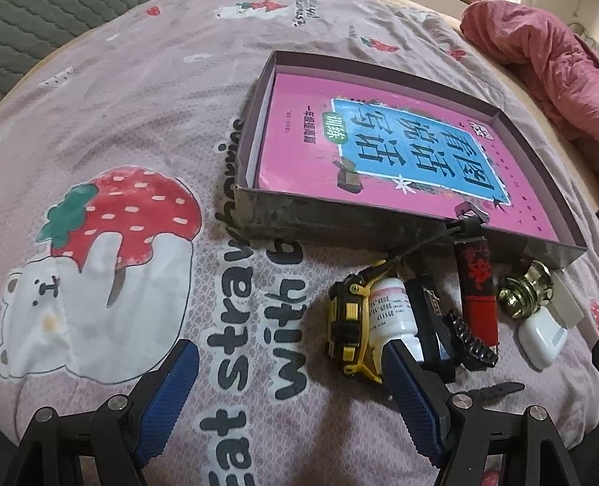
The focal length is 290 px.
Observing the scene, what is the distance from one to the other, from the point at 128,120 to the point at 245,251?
0.171m

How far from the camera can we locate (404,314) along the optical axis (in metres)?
0.132

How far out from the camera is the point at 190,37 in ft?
1.066

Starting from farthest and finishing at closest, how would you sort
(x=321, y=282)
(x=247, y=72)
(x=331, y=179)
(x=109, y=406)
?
1. (x=247, y=72)
2. (x=331, y=179)
3. (x=321, y=282)
4. (x=109, y=406)

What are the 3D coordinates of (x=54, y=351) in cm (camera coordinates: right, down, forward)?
(-13.9, 5.8, 10.9)

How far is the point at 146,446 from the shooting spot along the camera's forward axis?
0.184ft

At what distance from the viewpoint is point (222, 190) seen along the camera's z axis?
0.178 metres

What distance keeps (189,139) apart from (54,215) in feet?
0.386

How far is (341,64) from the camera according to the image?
0.273 metres

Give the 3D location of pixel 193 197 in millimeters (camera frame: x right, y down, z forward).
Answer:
(-67, -30, 171)

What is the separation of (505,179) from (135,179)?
0.331 metres

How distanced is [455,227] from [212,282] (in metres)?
0.134

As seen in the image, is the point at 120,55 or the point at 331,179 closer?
the point at 331,179

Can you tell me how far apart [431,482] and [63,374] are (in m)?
0.218

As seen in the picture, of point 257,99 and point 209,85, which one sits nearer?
point 257,99

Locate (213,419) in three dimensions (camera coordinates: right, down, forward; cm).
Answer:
(-4.0, 8.0, 10.8)

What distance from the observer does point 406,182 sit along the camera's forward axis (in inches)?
7.88

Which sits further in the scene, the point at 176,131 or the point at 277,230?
the point at 176,131

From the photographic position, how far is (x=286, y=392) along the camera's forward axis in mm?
121

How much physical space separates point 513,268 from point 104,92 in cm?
42.3

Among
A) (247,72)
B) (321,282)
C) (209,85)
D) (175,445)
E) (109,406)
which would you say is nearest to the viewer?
(109,406)

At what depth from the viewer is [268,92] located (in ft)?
0.789

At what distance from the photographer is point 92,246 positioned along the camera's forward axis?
139 millimetres
